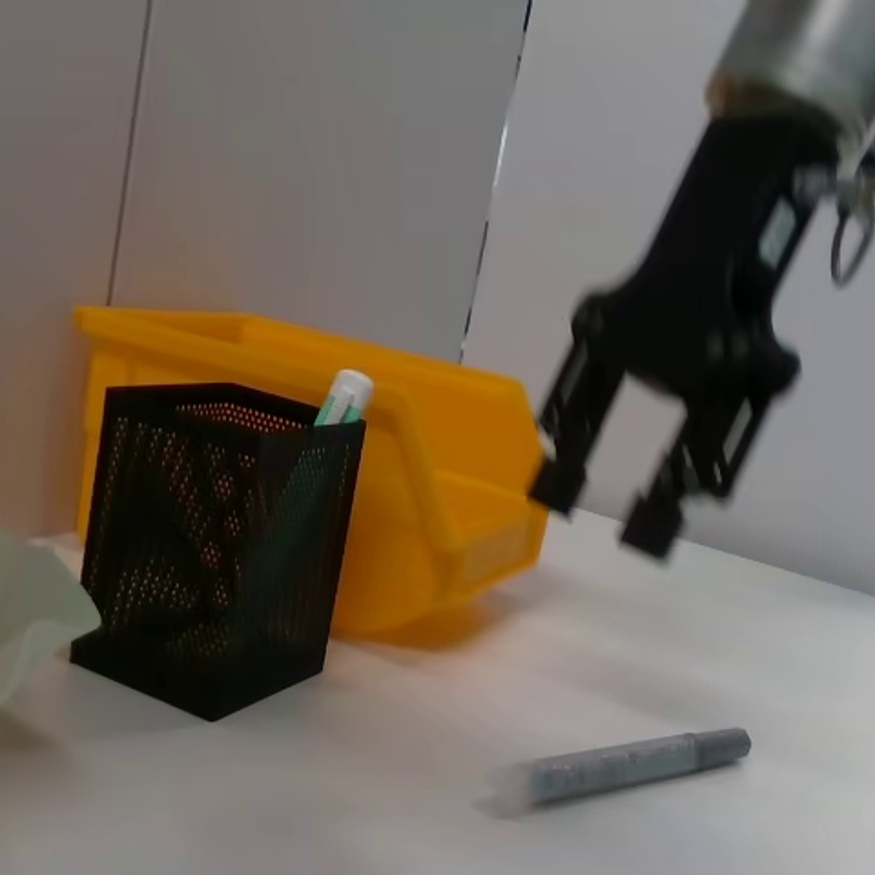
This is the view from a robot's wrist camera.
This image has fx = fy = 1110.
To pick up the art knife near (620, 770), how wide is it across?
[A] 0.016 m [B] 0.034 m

A

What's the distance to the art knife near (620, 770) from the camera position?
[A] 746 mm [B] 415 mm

B

